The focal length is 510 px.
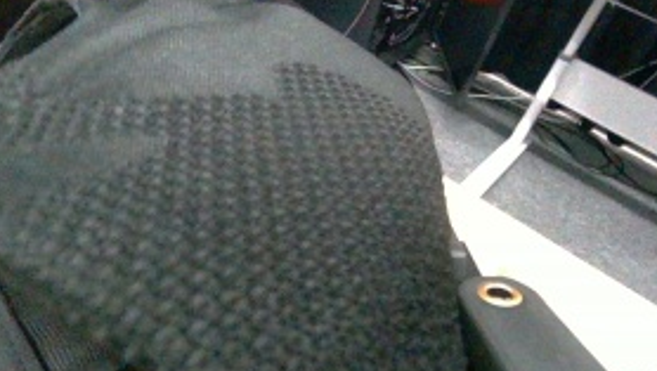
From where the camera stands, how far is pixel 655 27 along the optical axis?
5.500 feet

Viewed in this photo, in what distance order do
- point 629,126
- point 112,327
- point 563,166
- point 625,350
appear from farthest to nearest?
point 563,166
point 629,126
point 625,350
point 112,327

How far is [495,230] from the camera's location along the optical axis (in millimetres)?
520

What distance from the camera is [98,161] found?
2.57 inches

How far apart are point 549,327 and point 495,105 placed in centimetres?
210.9

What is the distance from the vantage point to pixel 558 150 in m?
1.913

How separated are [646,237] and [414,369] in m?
1.870

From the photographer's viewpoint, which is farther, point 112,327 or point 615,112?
point 615,112

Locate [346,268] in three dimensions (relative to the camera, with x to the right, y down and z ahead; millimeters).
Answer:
(2, 10, 65)

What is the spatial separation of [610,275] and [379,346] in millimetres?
1629

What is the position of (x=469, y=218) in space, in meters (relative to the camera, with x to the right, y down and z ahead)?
(0.143, 0.034, 0.522)

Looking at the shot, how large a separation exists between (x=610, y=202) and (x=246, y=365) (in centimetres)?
194.1

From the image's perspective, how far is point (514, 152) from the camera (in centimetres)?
176.7

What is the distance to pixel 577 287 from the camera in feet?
1.594

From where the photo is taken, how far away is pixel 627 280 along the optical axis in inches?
57.72

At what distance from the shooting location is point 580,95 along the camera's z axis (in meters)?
1.596

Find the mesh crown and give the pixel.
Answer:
(216, 178)

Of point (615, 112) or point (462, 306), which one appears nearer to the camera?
point (462, 306)
